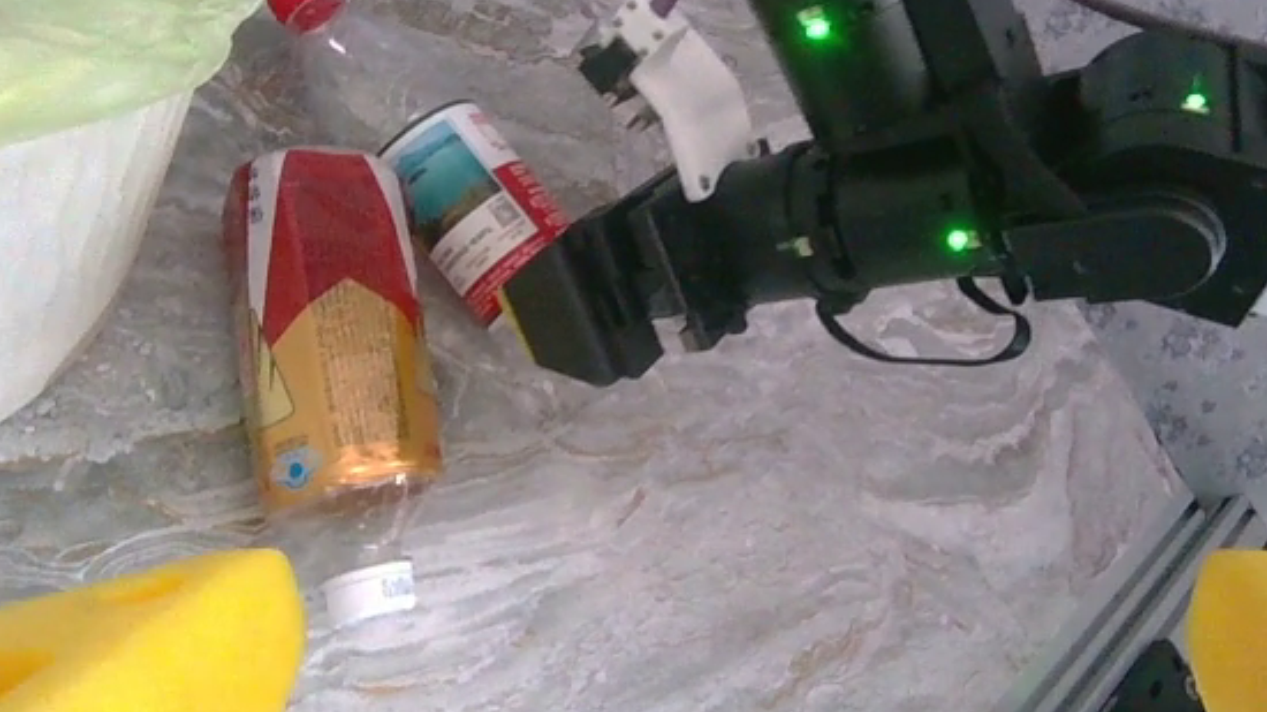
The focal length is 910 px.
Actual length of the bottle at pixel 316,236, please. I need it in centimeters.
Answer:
18.0
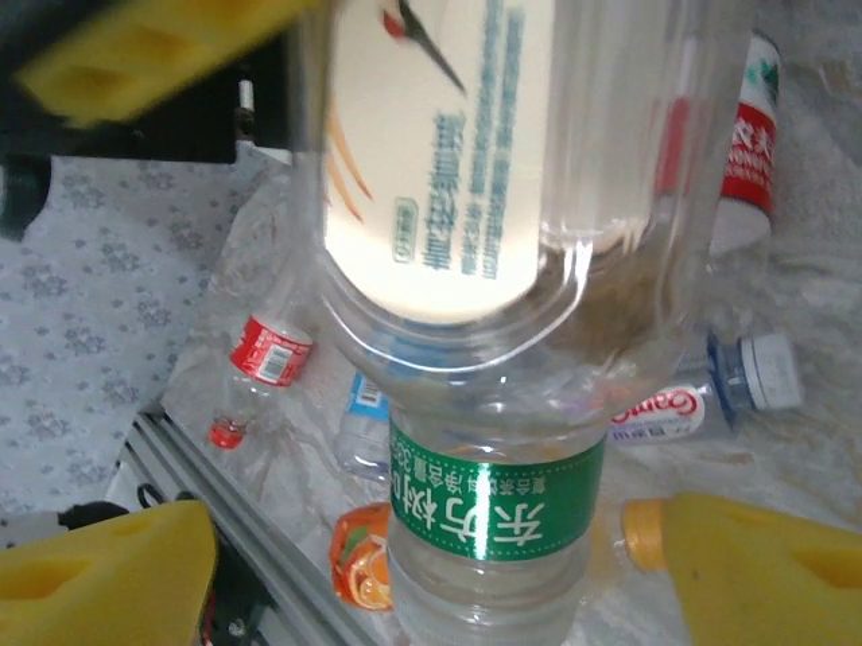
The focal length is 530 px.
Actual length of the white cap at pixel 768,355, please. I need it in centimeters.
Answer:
3.1
